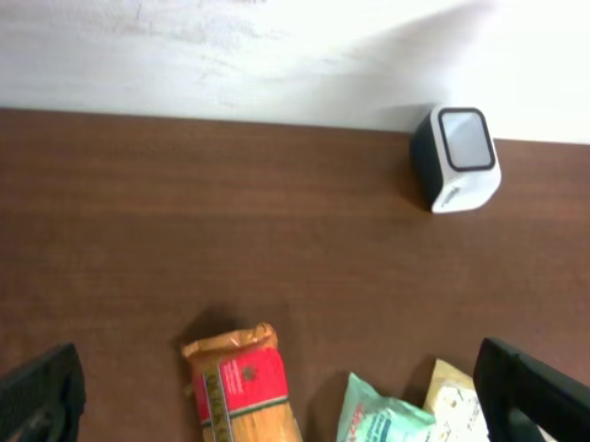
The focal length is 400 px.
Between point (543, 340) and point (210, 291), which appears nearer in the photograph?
point (210, 291)

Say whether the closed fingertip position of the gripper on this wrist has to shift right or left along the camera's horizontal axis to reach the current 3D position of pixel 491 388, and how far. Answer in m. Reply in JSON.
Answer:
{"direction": "right", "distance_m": 0.046}

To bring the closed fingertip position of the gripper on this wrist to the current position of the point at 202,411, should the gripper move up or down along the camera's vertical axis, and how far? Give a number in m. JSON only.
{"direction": "down", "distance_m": 0.131}

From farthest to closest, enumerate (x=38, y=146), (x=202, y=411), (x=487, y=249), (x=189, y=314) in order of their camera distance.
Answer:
1. (x=487, y=249)
2. (x=38, y=146)
3. (x=189, y=314)
4. (x=202, y=411)

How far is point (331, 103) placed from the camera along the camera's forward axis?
1.804 ft

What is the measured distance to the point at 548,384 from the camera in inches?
2.75

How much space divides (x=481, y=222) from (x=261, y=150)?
318mm

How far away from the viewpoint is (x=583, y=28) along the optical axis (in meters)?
0.486

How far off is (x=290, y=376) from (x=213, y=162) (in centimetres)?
27.4

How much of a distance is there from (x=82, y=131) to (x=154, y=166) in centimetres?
10.2

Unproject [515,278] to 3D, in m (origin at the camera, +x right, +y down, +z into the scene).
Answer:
(0.284, 0.074, 0.521)

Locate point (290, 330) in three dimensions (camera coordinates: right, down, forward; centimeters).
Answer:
(-0.5, 11.6, 42.0)

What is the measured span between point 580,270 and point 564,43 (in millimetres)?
298

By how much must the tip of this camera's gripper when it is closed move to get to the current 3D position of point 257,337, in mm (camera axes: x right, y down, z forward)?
(-30, 70, 263)

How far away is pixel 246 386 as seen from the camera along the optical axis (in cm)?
33.6

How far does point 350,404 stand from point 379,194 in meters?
0.273

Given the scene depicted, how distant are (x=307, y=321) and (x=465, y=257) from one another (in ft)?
0.762

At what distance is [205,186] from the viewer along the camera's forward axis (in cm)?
48.7

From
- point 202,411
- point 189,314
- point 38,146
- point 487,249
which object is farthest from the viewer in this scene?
point 487,249

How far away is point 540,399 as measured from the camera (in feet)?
0.226

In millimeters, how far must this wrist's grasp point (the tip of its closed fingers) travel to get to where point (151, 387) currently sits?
320

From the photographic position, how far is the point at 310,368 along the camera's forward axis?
405 millimetres

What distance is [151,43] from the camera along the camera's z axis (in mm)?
438

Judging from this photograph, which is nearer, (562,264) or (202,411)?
(202,411)

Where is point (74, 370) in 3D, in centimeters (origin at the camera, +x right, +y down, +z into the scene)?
(-5.4, 3.6, 9.4)

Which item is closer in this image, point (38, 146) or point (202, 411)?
point (202, 411)

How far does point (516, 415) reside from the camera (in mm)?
76
